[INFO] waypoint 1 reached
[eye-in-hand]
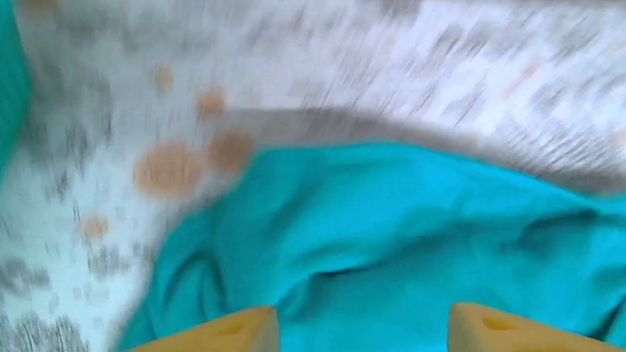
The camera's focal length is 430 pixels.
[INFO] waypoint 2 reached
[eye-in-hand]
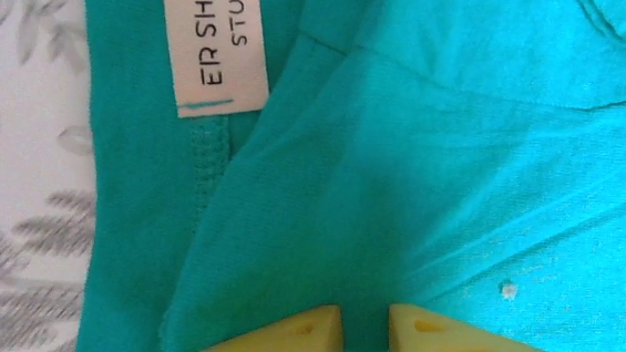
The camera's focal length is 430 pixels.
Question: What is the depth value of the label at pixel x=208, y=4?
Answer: 7.7 centimetres

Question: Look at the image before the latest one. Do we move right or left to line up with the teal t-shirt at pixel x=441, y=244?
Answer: right

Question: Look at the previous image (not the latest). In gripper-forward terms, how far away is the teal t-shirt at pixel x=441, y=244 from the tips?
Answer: 16.0 centimetres

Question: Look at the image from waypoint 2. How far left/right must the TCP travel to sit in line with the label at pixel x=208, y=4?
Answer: 2.8 centimetres to the left

